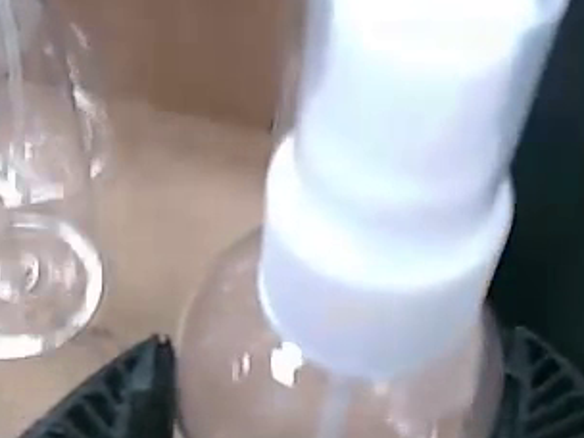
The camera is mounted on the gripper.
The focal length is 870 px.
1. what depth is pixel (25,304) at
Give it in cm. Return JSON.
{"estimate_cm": 20.2}
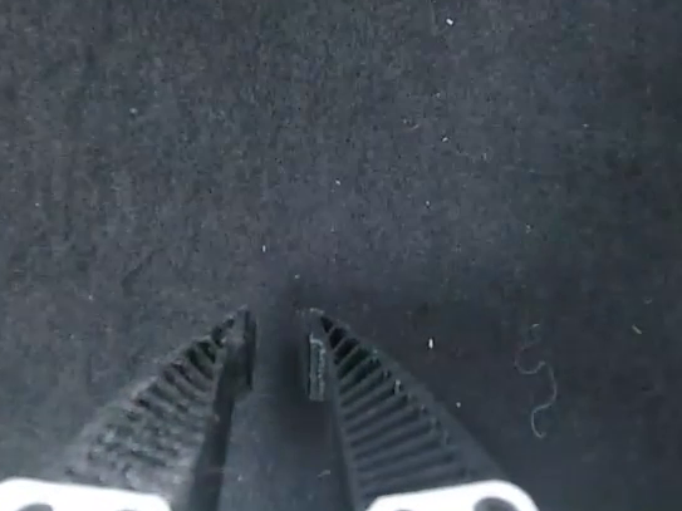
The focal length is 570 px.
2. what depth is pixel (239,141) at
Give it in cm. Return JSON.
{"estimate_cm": 13.4}
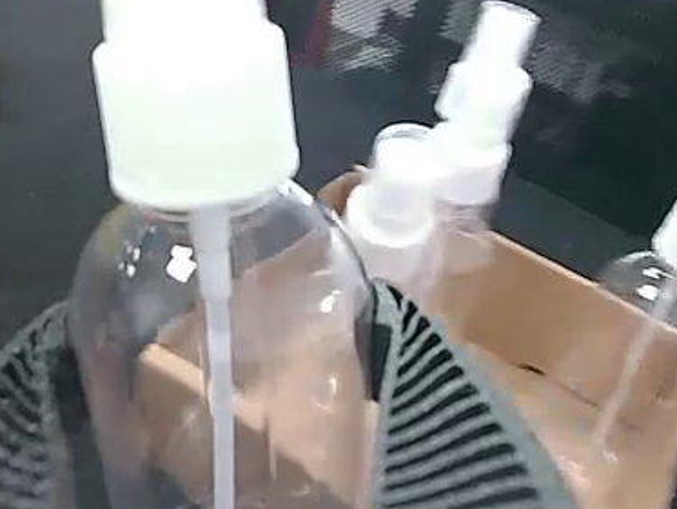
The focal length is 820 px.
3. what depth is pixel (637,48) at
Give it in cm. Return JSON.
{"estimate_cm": 61.7}
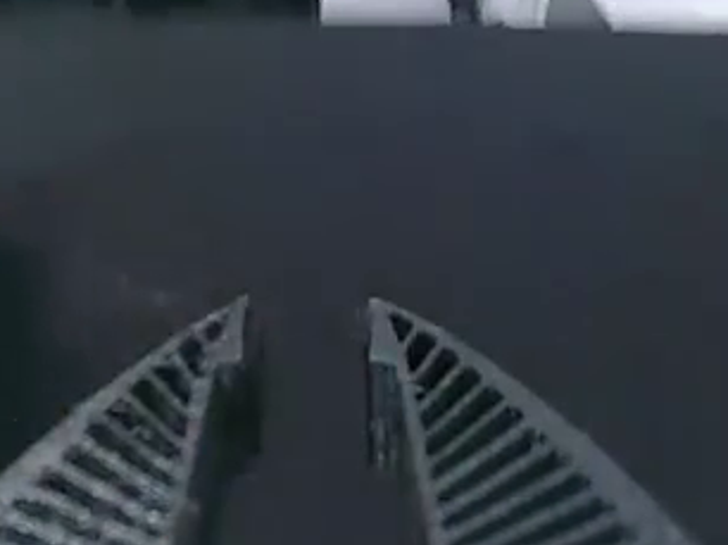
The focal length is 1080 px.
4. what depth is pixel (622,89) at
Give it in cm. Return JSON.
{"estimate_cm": 40.2}
